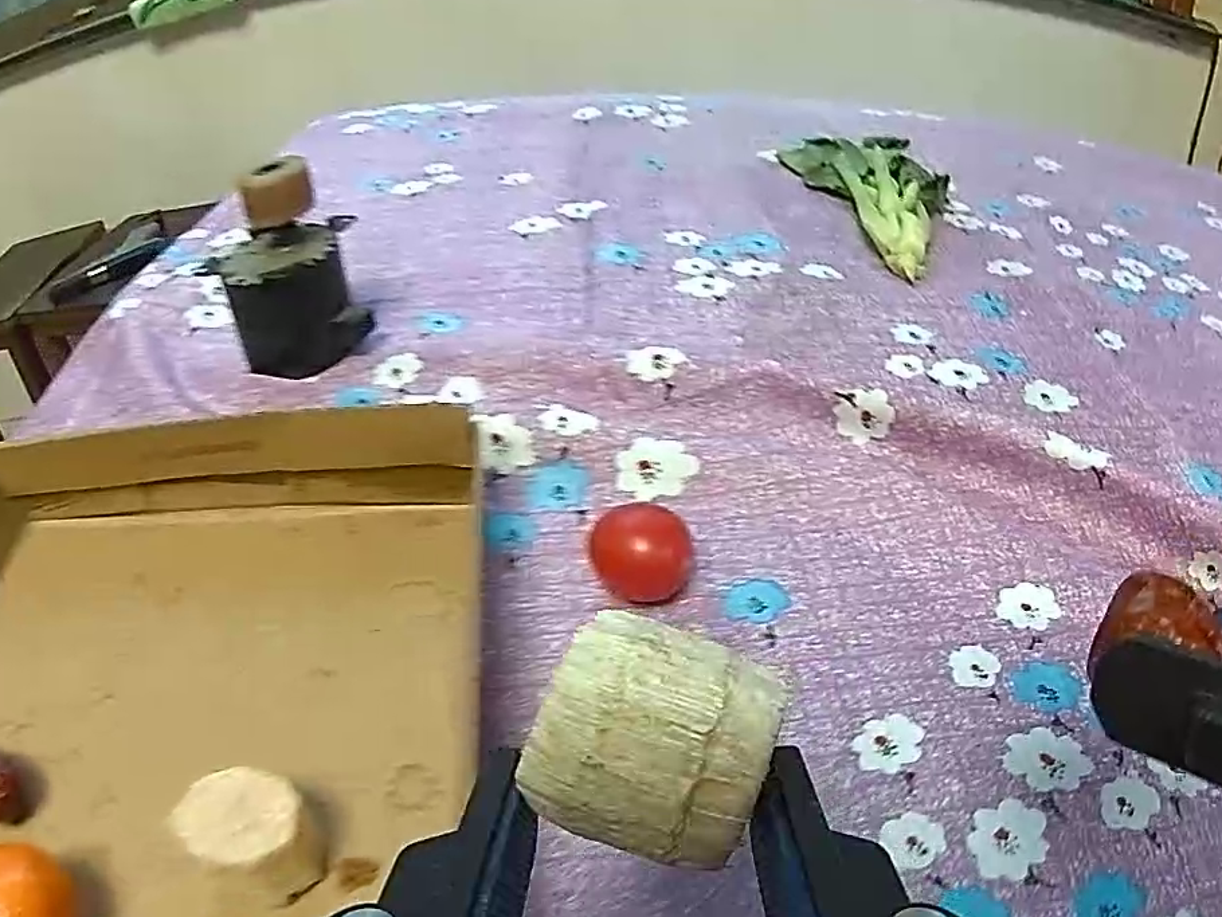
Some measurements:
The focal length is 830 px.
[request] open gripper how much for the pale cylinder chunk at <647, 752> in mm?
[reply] 30
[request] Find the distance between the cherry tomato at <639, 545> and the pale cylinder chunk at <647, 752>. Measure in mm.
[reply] 143
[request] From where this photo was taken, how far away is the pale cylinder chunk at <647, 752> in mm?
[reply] 102
